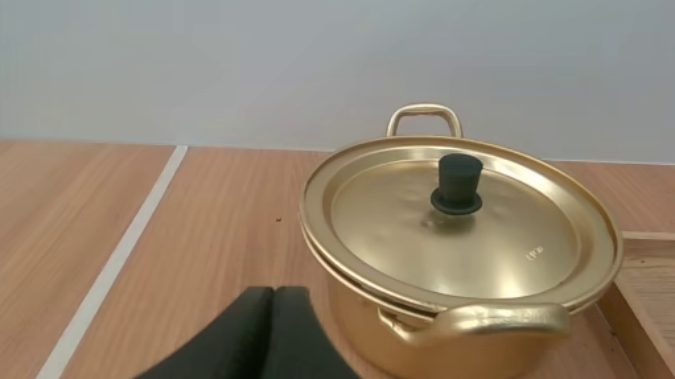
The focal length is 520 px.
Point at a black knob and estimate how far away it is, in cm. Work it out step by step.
Pixel: (456, 197)
Endpoints: (455, 214), (457, 154)
Size in the image = √((457 − 455)² + (214 − 154)²) = 60 px
True size ≈ 3.3 cm
Depth = focal length × true size / size in the image = 520 × 3.3 / 60 = 28.6 cm
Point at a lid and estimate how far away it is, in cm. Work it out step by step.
Pixel: (441, 223)
Endpoints: (330, 157), (591, 302)
Size in the image = √((591 − 330)² + (302 − 157)²) = 299 px
True size ≈ 16.7 cm
Depth = focal length × true size / size in the image = 520 × 16.7 / 299 = 29.0 cm
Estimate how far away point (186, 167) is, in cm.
46.5
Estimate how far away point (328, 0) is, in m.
0.421
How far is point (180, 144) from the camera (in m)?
0.500
